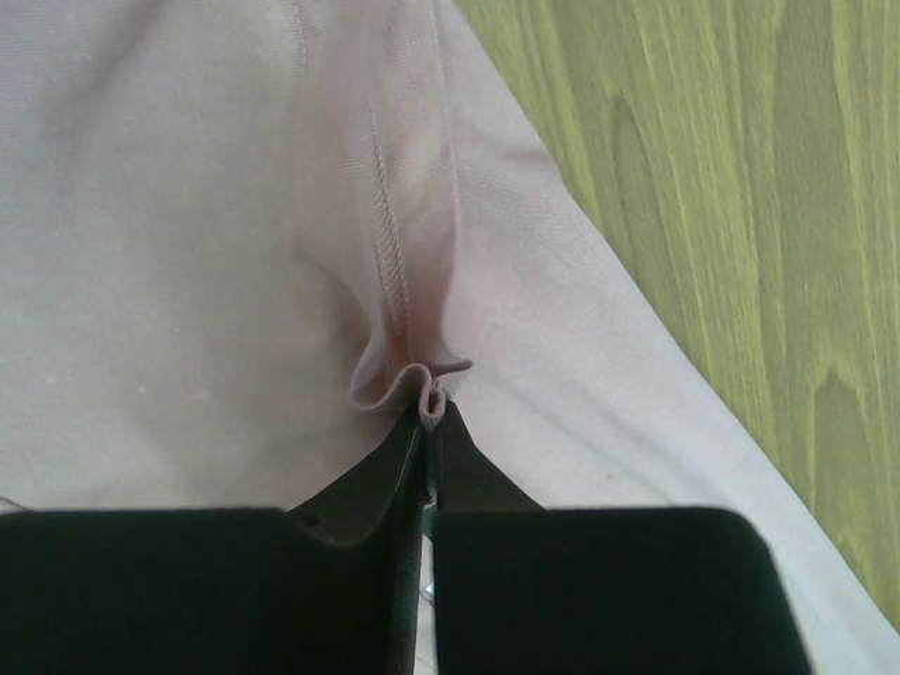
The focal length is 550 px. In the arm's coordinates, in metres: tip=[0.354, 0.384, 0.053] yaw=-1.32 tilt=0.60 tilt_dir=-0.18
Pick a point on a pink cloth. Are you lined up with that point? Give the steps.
Pink cloth: at (273, 204)
Where the gripper would land if it went straight down: (419, 392)
Gap right in the picture ≈ -0.036 m
Gap up in the picture ≈ 0.055 m
Picture right, in the arm's axes = (cos(yaw), sin(yaw)) = (cos(-1.32), sin(-1.32)) = (0.248, -0.969)
Picture up, in the arm's axes = (-sin(yaw), cos(yaw)) = (0.969, 0.248)
Move = gap right · picture right + gap up · picture up = -0.036 · (0.248, -0.969) + 0.055 · (0.969, 0.248) = (0.044, 0.049) m
Goal = tip + move = (0.354, 0.384) + (0.044, 0.049) = (0.398, 0.433) m
Length of the move = √(0.044² + 0.049²) = 0.066 m
Lined up (within 0.02 m)? 0.066 ≥ 0.02, so no
